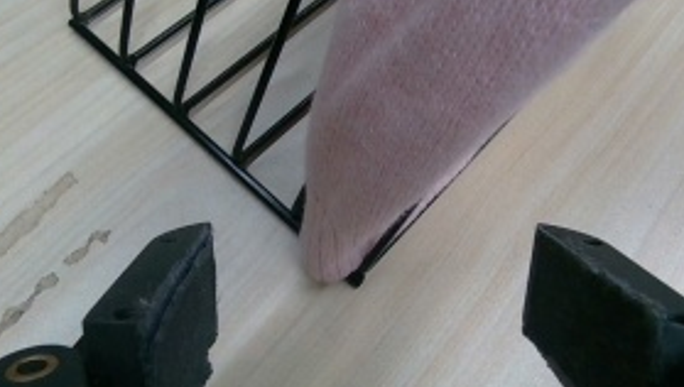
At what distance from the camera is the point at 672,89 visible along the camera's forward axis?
0.247 m

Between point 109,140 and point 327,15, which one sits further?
point 327,15

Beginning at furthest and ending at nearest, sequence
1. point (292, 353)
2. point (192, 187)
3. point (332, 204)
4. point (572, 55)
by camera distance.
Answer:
point (192, 187) → point (292, 353) → point (332, 204) → point (572, 55)

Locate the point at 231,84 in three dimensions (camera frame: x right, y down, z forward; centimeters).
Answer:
(-4.6, -4.5, 22.4)

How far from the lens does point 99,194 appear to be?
197 millimetres

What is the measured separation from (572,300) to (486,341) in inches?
4.29

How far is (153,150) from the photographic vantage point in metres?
0.206

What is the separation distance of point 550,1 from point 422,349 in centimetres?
13.7

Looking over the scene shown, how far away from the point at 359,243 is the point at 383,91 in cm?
6.1

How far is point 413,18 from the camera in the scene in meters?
0.098

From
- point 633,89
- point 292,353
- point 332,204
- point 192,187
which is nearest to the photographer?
point 332,204

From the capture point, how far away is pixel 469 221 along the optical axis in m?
0.210

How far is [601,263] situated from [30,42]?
0.753ft

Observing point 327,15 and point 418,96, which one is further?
point 327,15

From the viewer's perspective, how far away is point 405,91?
0.103 meters

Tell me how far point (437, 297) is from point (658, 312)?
127mm

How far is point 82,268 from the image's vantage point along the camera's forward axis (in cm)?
18.5

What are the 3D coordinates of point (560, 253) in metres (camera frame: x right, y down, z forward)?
(0.038, 0.011, 0.093)

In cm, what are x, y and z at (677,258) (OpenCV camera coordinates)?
(13.3, 2.6, 21.3)

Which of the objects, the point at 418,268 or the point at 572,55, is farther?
the point at 418,268

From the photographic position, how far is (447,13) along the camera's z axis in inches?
3.60

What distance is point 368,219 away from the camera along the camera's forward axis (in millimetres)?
136

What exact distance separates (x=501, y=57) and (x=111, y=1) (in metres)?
0.199
